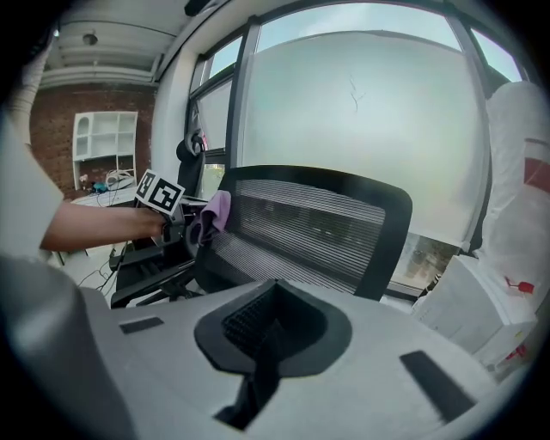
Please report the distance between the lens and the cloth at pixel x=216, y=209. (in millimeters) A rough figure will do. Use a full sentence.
The z-distance from the camera to the cloth at pixel x=216, y=209 is 351 millimeters.
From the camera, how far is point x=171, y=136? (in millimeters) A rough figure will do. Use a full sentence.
The camera sees point x=171, y=136 at a depth of 1154 millimeters.
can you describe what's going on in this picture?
it's a wide fisheye view of a room with a black mesh chair in front of big windows covered by a pale shade. on the left, an arm reaches in near a black and white square marker and a purple cloth. there's a brick wall with a white shelf in the background, and part of the gripper shows at the bottom.
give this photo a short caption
fisheye view of a room with an office chair
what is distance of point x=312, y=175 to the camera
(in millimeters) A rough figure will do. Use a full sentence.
The estimated depth of point x=312, y=175 from the camera is 258 millimeters.
